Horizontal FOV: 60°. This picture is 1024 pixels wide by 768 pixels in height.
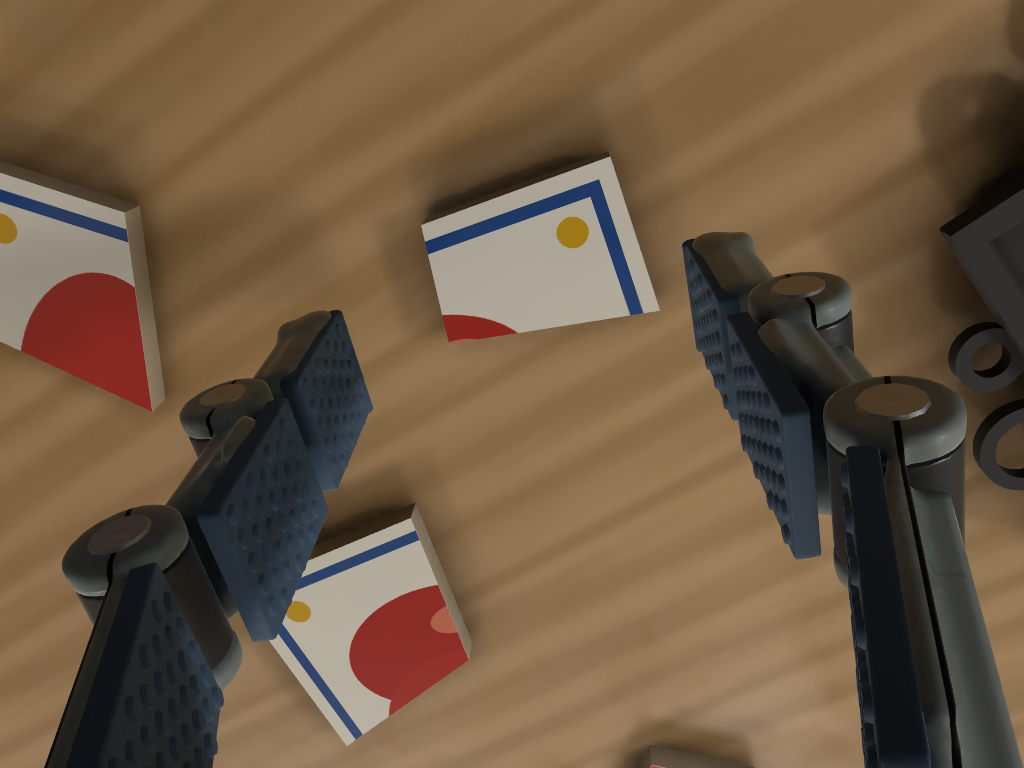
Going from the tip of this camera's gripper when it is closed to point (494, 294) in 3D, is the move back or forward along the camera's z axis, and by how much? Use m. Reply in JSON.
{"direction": "forward", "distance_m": 0.072}

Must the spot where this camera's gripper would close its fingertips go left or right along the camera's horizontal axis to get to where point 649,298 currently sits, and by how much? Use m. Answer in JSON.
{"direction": "right", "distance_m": 0.036}

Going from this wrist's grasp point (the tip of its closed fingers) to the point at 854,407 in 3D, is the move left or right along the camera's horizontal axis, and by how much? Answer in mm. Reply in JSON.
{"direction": "right", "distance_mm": 40}

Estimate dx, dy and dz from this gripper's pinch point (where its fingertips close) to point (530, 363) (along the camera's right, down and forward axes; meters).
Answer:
(0.004, -0.003, 0.089)

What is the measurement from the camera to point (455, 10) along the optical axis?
0.731ft

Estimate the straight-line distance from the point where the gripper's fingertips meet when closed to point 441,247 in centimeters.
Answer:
7.8

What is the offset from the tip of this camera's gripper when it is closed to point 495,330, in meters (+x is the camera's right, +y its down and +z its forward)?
(-0.006, -0.012, 0.076)

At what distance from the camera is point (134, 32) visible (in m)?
0.230

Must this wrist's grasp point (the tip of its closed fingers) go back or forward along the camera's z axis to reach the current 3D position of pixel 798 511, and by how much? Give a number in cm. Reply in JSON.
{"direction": "back", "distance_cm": 5.2}

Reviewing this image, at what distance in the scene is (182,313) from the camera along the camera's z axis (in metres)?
0.260

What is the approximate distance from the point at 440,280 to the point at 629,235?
0.052 m

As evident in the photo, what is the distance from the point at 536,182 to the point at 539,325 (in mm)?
39

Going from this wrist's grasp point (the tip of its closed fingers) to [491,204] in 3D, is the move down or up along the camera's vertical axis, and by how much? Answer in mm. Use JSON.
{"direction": "up", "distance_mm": 44}

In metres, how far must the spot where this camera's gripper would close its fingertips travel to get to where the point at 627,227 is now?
0.078

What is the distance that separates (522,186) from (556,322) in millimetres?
38

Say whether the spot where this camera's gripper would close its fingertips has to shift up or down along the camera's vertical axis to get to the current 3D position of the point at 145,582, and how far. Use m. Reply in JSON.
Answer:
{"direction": "down", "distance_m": 0.028}

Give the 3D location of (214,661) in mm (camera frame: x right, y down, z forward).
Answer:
(-42, 39, 124)

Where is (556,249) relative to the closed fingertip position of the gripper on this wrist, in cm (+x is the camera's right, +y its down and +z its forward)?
(1.1, -3.3, 6.6)

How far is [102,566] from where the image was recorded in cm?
11.3

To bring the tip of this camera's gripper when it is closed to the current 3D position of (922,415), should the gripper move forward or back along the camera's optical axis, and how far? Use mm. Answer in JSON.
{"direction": "back", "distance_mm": 67}
